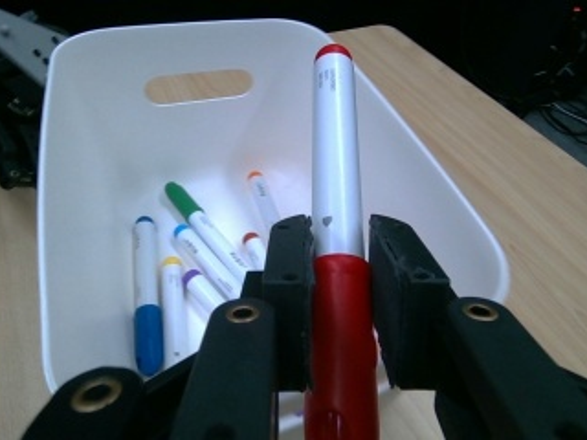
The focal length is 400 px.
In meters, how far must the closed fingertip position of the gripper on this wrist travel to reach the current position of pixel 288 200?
0.26

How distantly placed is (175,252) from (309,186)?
133 mm

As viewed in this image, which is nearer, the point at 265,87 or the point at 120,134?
the point at 120,134

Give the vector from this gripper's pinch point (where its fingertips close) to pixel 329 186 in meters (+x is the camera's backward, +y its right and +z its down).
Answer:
(-0.006, -0.002, -0.019)

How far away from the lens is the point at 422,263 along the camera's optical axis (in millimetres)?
80

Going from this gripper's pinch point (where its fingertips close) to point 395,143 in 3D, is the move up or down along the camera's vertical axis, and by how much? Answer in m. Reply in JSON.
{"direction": "up", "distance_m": 0.053}

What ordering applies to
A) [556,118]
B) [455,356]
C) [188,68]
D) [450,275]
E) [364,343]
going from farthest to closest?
[556,118]
[188,68]
[450,275]
[364,343]
[455,356]

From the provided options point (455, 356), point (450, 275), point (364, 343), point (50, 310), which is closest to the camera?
point (455, 356)

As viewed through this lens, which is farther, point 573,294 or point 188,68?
point 573,294

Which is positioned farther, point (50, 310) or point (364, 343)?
point (50, 310)

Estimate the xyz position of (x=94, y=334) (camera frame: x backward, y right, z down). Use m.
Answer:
(-0.179, -0.089, 0.051)

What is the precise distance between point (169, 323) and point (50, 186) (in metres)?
0.13

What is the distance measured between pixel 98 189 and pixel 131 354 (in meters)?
0.11

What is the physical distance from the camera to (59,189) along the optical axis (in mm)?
191

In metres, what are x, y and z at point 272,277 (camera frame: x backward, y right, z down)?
(-0.077, -0.004, 0.011)

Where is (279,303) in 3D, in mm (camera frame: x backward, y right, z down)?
(-75, -3, 16)

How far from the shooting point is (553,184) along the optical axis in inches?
16.89

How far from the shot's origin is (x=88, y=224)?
228 mm

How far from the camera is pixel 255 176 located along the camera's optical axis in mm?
369

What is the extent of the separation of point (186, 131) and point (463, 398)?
311mm

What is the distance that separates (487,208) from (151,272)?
0.32 metres

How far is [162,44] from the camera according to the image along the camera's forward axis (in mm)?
277

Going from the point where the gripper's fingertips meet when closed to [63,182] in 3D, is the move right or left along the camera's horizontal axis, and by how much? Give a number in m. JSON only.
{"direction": "left", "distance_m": 0.126}

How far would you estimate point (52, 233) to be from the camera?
0.17m

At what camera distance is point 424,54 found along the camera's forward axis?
0.59 m

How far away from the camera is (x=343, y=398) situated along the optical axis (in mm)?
83

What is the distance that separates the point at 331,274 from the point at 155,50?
0.25 meters
